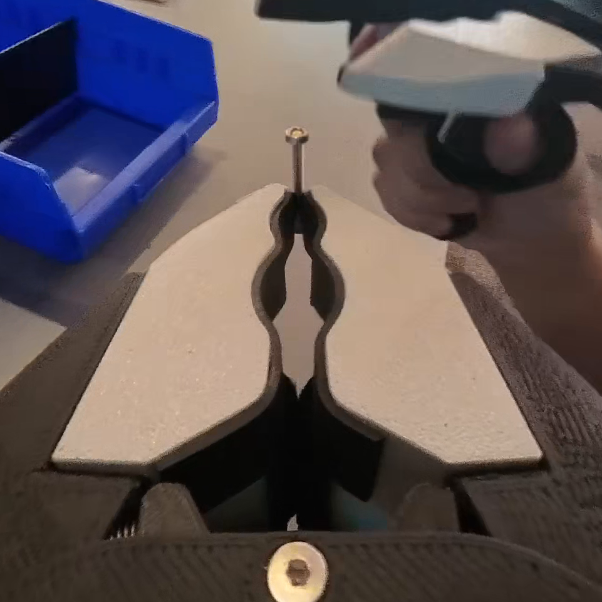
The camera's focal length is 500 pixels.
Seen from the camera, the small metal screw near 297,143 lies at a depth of 13.8 cm.
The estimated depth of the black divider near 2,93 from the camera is 39.8 cm.
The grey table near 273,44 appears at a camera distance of 62.9 cm.
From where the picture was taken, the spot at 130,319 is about 8.6 cm away.
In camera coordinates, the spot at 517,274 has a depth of 25.8 cm.
